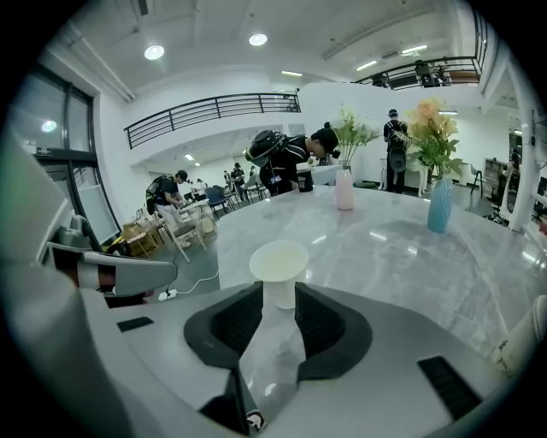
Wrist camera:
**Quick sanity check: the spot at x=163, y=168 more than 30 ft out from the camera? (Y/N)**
N

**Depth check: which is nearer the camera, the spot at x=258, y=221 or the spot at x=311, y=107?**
the spot at x=258, y=221

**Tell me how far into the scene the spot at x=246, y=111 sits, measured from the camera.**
11.2 ft

